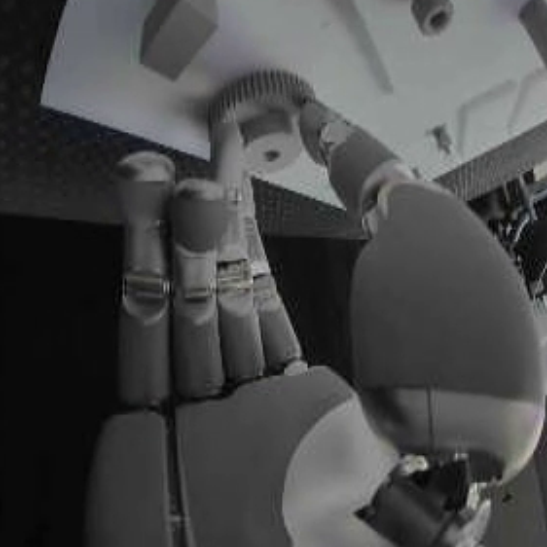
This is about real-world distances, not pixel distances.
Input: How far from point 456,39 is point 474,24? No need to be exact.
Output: 0.01m or so.
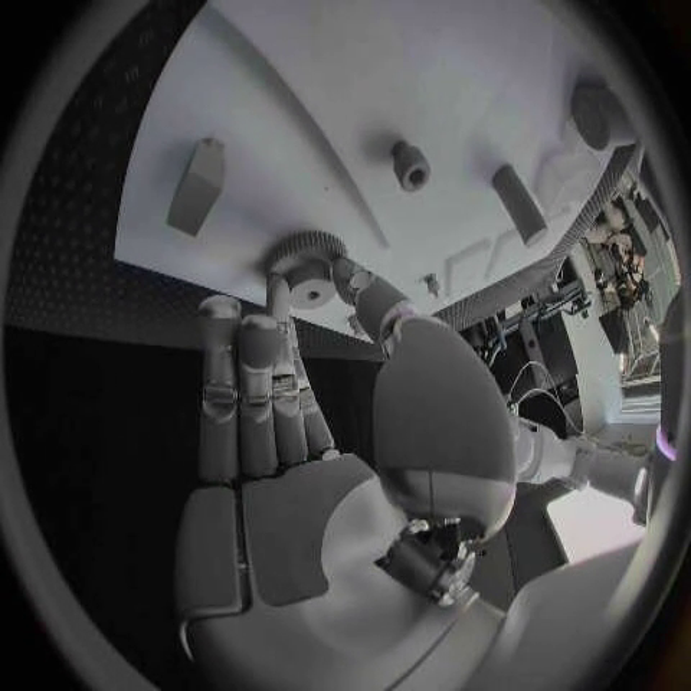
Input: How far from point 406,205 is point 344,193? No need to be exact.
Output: 0.03m or so.
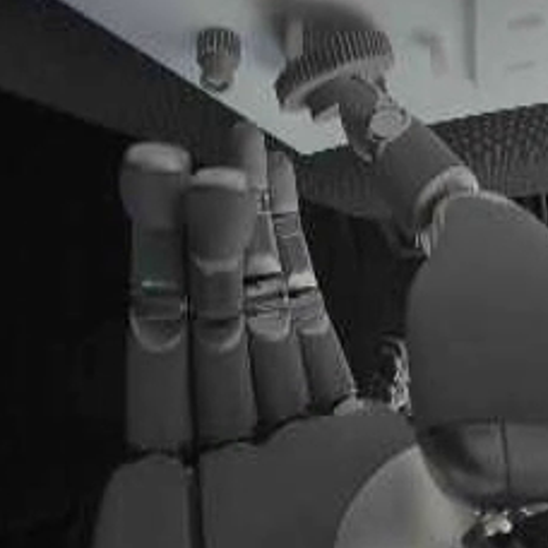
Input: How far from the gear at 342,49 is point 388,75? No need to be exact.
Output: 0.07m or so.
